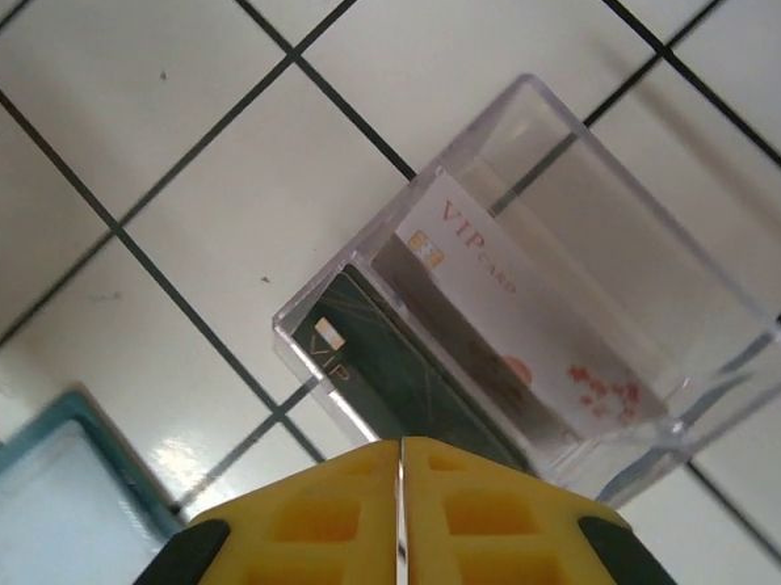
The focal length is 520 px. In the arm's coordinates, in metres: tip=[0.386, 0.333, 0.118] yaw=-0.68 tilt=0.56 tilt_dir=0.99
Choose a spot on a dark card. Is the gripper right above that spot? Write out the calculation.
Dark card: at (403, 375)
Going straight down, the gripper lands at: (412, 415)
Gap right in the image ≈ -0.002 m
Gap up in the image ≈ 0.012 m
Image right, in the arm's axes = (cos(yaw), sin(yaw)) = (cos(-0.68), sin(-0.68)) = (0.778, -0.629)
Image up, in the arm's axes = (-sin(yaw), cos(yaw)) = (0.629, 0.778)
Move = gap right × image right + gap up × image up = -0.002 × (0.778, -0.629) + 0.012 × (0.629, 0.778) = (0.006, 0.011) m
New position = tip + move = (0.386, 0.333) + (0.006, 0.011) = (0.392, 0.344) m
Length of the move = √(0.006² + 0.011²) = 0.013 m
Lined up (within 0.02 m)? 0.013 < 0.02, so yes
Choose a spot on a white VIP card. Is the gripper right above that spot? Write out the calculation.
White VIP card: at (521, 316)
Going straight down, the gripper lands at: (412, 415)
Gap right in the image ≈ 0.032 m
Gap up in the image ≈ 0.027 m
Image right, in the arm's axes = (cos(yaw), sin(yaw)) = (cos(-0.68), sin(-0.68)) = (0.778, -0.629)
Image up, in the arm's axes = (-sin(yaw), cos(yaw)) = (0.629, 0.778)
Move = gap right × image right + gap up × image up = 0.032 × (0.778, -0.629) + 0.027 × (0.629, 0.778) = (0.042, 0.001) m
New position = tip + move = (0.386, 0.333) + (0.042, 0.001) = (0.428, 0.334) m
Length of the move = √(0.042² + 0.001²) = 0.042 m
Lined up (within 0.02 m)? 0.042 ≥ 0.02, so no
